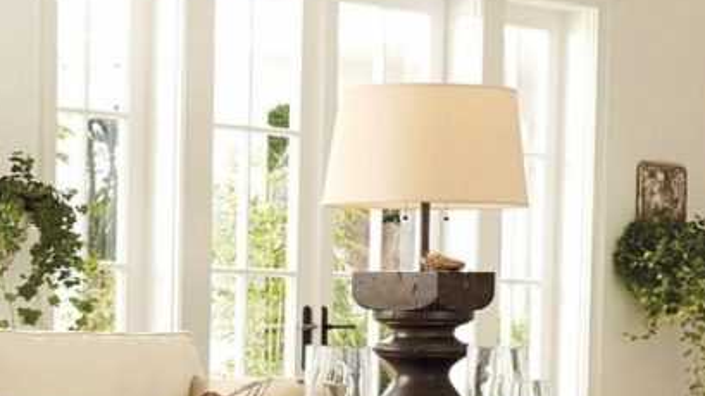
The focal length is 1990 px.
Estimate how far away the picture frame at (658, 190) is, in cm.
885.2
